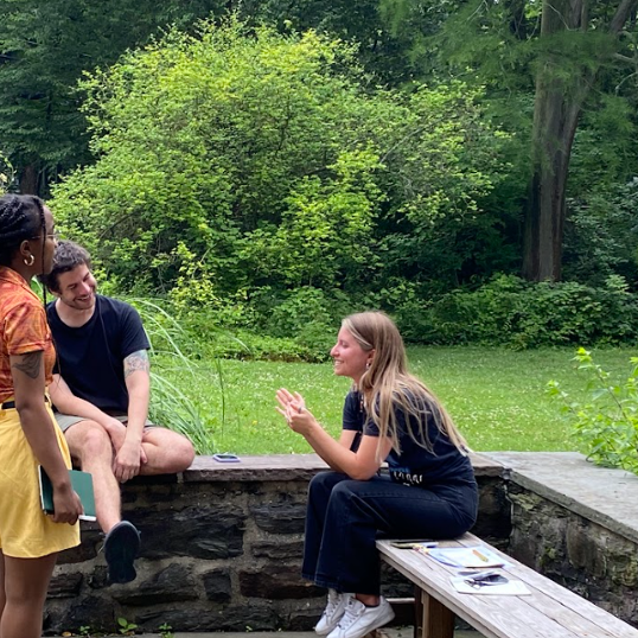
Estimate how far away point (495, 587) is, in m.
3.449
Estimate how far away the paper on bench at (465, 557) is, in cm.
376.6
